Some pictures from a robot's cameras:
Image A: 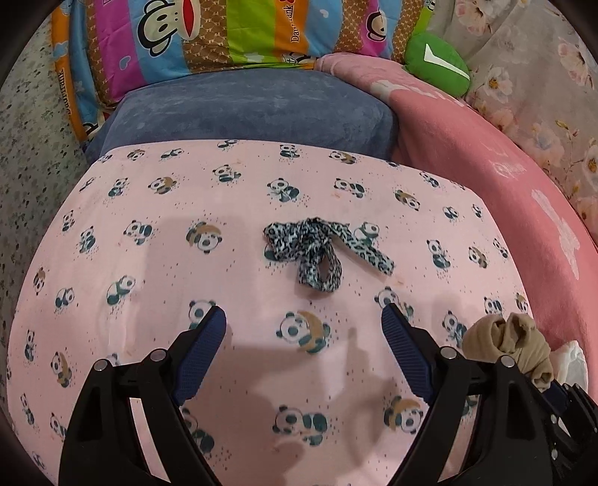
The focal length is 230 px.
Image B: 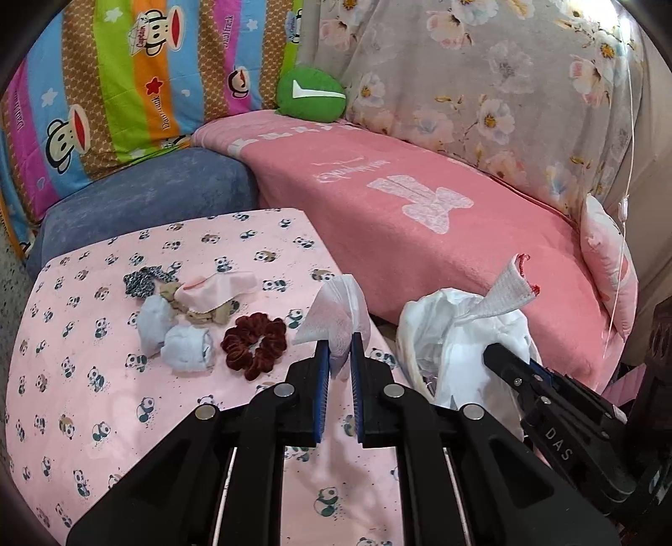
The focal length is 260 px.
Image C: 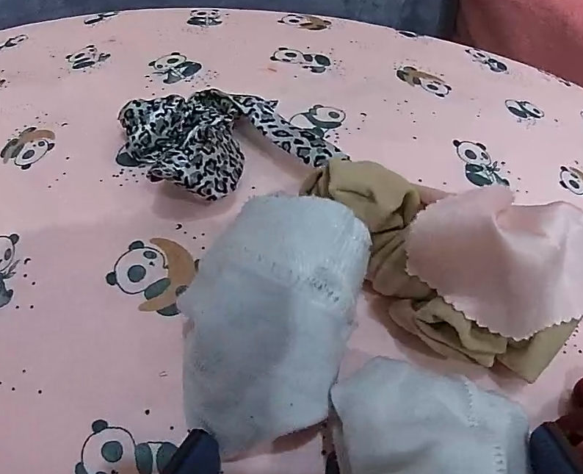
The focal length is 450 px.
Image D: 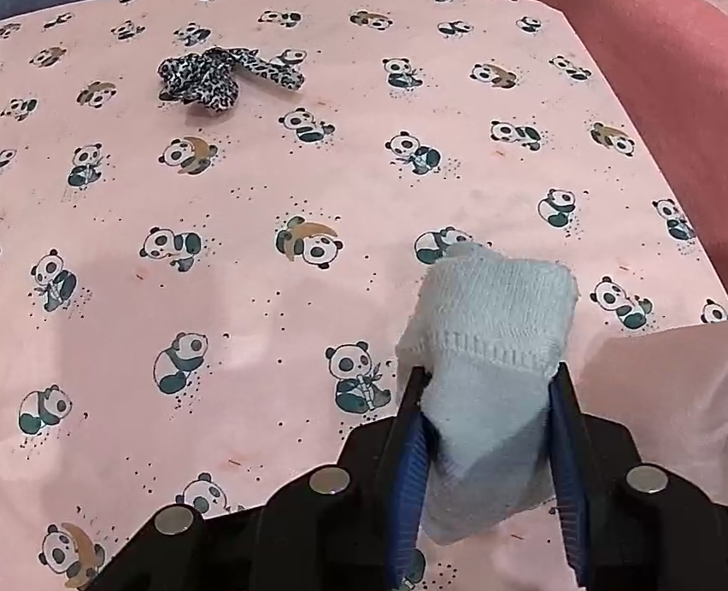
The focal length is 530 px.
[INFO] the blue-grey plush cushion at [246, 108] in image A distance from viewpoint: 0.37 metres
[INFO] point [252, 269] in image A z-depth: 0.17 metres
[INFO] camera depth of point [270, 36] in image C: 0.28 metres
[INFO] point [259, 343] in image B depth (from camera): 0.28 metres
